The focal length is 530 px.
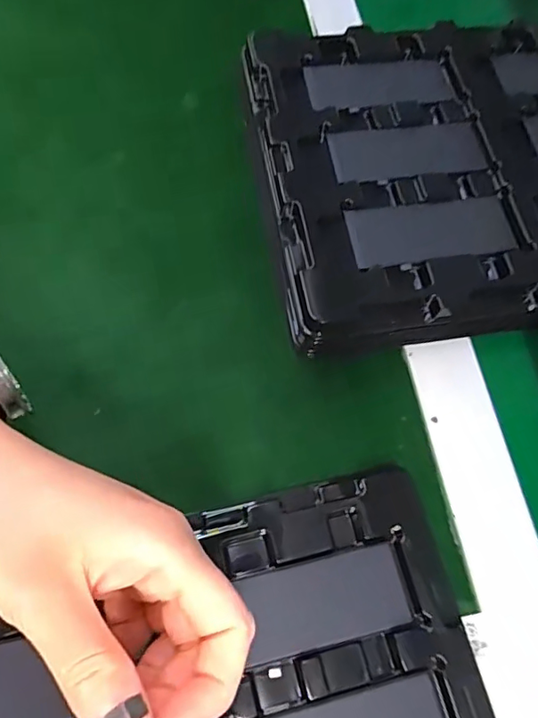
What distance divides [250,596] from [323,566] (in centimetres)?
3.8

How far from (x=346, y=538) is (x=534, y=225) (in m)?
0.204

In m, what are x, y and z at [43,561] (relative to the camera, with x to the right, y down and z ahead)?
(-0.073, 0.066, 0.173)

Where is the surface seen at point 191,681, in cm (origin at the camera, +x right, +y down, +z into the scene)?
(-2.6, 10.6, 17.6)

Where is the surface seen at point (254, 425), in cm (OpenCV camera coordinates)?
(-0.8, 3.6, 29.3)

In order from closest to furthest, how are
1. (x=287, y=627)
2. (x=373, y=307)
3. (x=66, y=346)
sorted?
1. (x=287, y=627)
2. (x=373, y=307)
3. (x=66, y=346)

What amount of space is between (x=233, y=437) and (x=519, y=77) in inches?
11.77

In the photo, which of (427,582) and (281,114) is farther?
(281,114)

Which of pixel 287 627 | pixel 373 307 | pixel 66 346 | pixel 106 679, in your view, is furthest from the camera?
pixel 66 346

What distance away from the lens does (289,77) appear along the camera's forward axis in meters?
0.338

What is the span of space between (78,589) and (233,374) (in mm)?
155

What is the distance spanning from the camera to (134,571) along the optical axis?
17.9cm

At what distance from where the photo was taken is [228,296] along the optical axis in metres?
0.326

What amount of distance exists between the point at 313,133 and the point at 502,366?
0.188 meters

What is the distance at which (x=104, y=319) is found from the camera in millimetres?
319

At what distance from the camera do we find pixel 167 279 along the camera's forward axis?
0.330 m

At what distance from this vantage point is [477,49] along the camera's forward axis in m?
0.357

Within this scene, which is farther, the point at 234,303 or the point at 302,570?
the point at 234,303

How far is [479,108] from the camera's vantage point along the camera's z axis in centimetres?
33.4

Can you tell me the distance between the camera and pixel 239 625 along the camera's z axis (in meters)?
0.181

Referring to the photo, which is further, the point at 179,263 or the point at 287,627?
the point at 179,263

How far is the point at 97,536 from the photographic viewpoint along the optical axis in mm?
179

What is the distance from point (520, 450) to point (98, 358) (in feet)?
0.893
